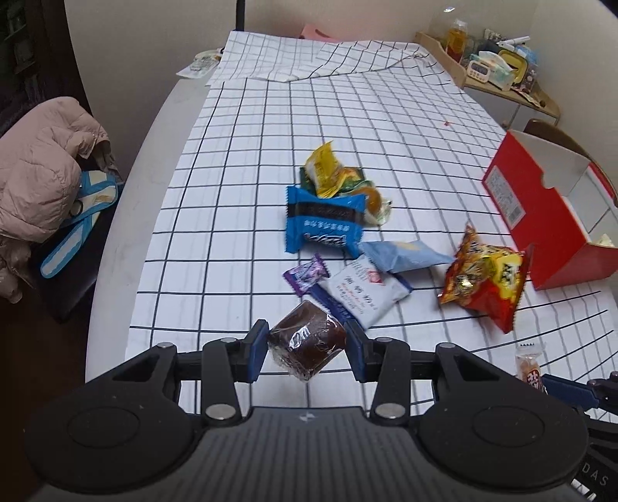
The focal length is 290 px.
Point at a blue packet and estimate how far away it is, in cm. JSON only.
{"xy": [331, 222], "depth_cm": 27.8}
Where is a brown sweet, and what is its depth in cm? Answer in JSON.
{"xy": [308, 337], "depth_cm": 13.4}
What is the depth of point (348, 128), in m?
0.445
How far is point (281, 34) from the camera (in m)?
0.761
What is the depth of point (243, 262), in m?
0.287
